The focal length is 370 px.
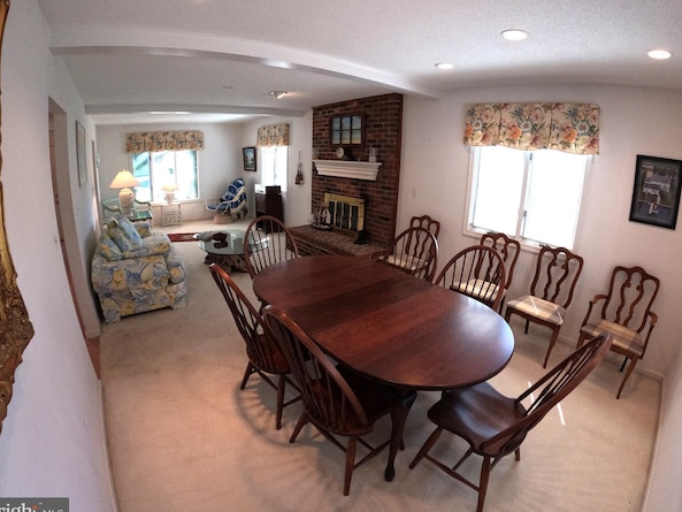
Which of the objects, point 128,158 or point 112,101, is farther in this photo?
point 128,158

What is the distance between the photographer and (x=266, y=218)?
3.08 meters

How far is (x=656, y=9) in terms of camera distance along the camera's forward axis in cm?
143

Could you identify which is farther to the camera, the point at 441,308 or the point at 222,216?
the point at 222,216

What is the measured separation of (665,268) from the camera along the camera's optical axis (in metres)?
2.76

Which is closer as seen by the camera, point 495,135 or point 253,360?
point 253,360

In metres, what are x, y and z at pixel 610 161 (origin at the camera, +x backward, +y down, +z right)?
(-2.93, -0.76, 2.15)

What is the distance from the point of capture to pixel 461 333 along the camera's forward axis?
1.89 m

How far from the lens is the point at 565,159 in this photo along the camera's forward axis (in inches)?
128

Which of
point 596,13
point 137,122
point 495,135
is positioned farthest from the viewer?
point 137,122

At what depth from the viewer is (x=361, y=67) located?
2.86 meters

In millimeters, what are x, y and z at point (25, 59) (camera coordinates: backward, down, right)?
(-1536, -806, -1288)

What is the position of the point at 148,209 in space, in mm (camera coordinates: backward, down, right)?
(-7533, -928, -3848)

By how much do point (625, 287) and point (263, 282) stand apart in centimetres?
280

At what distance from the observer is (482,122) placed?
357 cm

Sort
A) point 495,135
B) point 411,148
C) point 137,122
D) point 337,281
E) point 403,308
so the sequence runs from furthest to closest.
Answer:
1. point 137,122
2. point 411,148
3. point 495,135
4. point 337,281
5. point 403,308

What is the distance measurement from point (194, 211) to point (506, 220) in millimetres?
7062

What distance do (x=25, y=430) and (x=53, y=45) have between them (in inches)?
83.0

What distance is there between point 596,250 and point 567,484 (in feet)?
6.43

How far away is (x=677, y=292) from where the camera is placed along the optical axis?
273cm

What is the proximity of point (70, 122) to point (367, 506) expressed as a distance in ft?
11.6

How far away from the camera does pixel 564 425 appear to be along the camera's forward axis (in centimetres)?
232

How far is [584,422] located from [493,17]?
2406 millimetres
